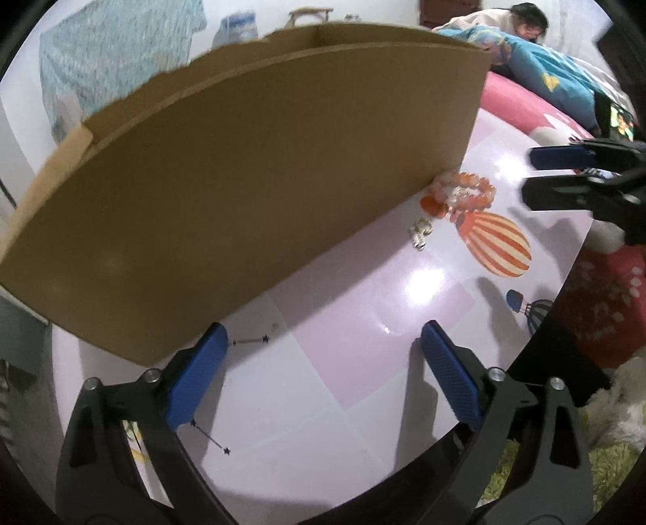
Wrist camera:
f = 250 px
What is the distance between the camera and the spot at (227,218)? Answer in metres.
0.085
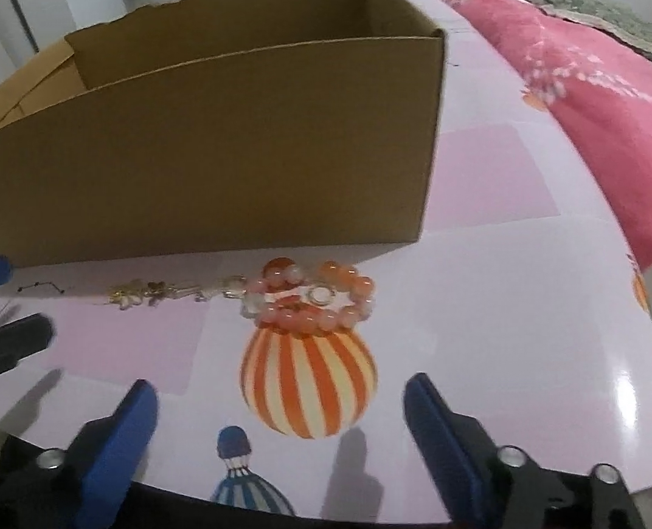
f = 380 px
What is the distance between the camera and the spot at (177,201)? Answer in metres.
0.169
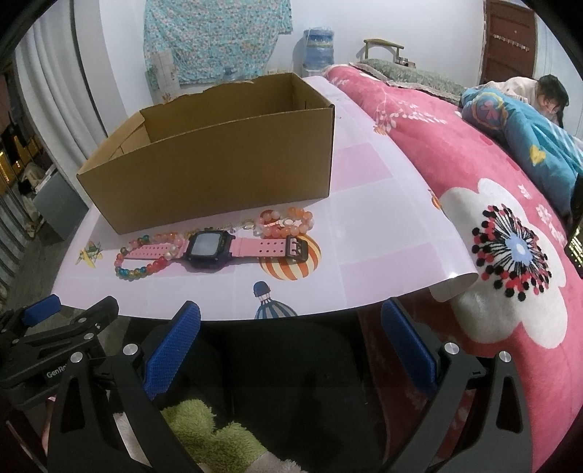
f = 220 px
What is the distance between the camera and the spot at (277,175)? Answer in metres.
0.225
